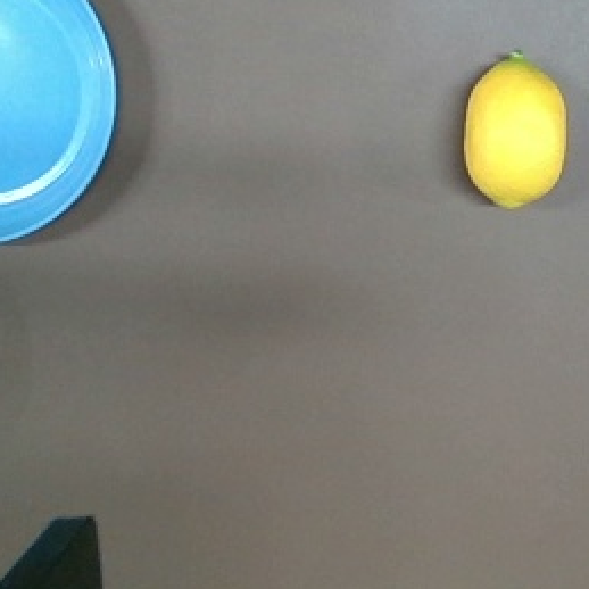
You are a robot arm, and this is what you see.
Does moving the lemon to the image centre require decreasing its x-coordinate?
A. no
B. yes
B. yes
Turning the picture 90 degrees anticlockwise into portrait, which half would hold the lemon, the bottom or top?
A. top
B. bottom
A. top
